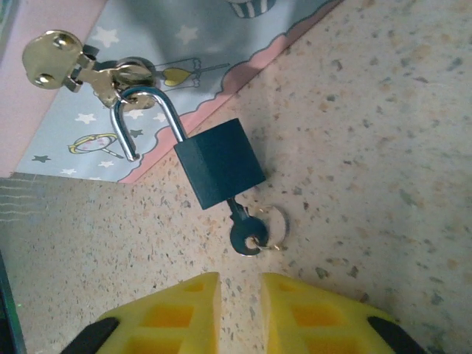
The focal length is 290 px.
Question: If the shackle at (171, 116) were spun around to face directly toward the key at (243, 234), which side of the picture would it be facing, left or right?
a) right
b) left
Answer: a) right

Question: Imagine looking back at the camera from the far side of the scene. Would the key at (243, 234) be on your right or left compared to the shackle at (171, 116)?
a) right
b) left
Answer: b) left

